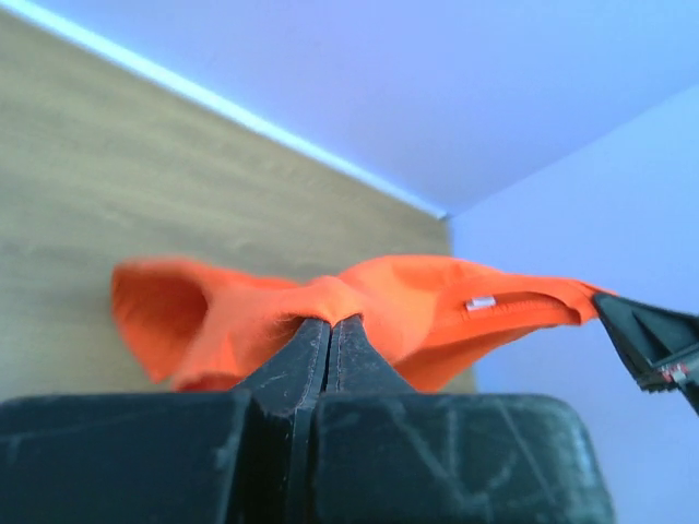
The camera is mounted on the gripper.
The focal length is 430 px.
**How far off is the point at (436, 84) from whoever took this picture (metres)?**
roughly 0.703 m

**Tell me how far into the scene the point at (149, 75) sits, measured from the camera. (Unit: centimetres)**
roughly 62.8 cm

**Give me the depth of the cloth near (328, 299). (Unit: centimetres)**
roughly 13.6 cm

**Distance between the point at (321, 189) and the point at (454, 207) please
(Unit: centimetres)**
roughly 40.9 cm

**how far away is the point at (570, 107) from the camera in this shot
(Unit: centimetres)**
roughly 77.0 cm

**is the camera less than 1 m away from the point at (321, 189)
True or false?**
true

